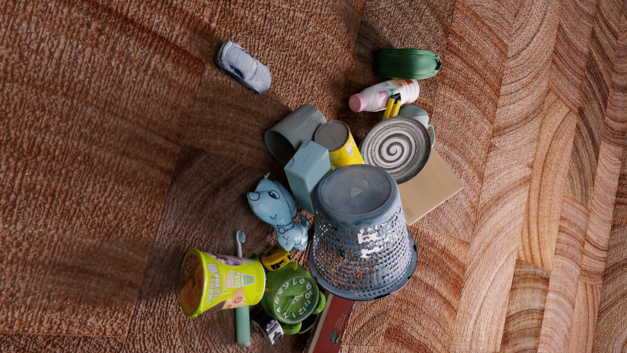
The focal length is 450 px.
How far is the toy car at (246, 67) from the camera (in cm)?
82.7
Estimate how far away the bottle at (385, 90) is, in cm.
105.5
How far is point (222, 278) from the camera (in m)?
0.717
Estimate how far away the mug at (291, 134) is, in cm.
89.5
